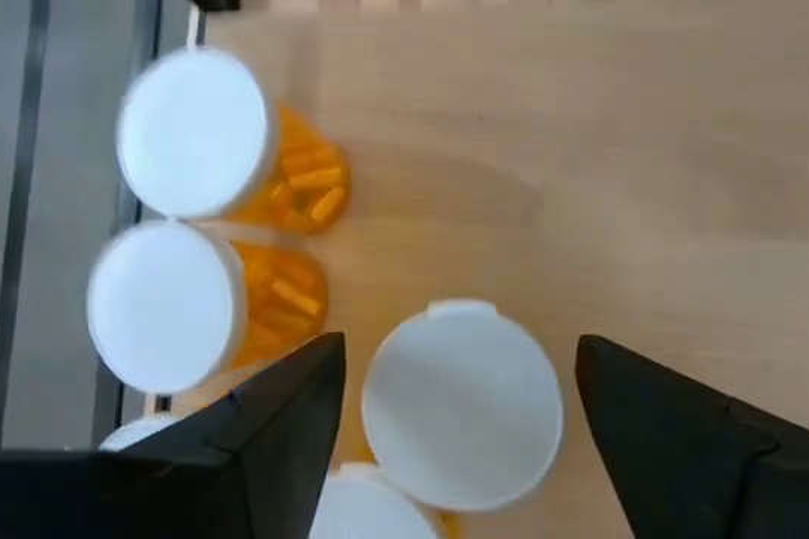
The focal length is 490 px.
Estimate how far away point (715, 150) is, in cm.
14.7
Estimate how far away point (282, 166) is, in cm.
13.7
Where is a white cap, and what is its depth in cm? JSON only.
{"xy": [165, 285], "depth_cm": 11.7}
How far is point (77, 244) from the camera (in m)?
1.341
